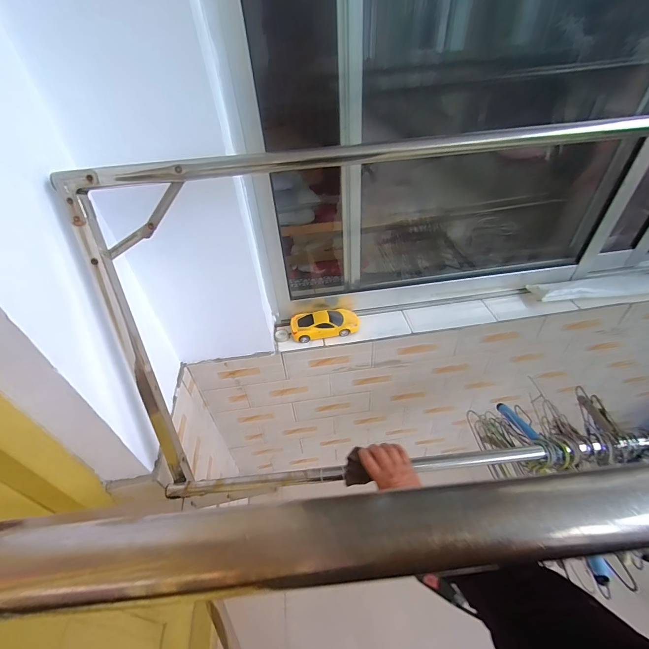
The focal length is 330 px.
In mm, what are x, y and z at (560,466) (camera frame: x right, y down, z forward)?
(464, 278, 642)

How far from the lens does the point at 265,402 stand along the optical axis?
3.451 ft

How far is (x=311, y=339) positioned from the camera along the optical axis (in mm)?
922

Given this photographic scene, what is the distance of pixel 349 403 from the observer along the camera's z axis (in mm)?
1110

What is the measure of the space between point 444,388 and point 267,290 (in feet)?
2.38

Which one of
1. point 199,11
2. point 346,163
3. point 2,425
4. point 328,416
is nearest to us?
point 2,425

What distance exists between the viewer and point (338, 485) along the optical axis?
0.62 metres

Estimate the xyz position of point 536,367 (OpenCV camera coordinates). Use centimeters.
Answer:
(74.9, 15.2, 115.5)

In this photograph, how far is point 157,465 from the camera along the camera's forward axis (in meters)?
0.69

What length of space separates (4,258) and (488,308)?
1089 millimetres

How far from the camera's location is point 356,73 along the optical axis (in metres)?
0.63

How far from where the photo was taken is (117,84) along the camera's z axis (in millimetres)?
484

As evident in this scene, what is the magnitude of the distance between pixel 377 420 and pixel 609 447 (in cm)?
74.3

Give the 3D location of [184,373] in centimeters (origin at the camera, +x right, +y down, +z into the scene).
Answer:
(-37.5, 13.3, 87.9)

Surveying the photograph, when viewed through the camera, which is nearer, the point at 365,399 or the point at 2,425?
the point at 2,425

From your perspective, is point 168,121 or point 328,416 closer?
point 168,121

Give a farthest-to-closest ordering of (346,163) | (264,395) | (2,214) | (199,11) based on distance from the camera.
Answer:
1. (264,395)
2. (346,163)
3. (199,11)
4. (2,214)

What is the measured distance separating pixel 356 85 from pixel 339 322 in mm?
549

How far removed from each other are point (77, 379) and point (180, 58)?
19.94 inches

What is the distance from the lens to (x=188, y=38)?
475 millimetres

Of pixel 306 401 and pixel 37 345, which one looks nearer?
pixel 37 345

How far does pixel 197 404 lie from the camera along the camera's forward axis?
94.4 cm

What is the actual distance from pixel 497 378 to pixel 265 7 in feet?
4.65
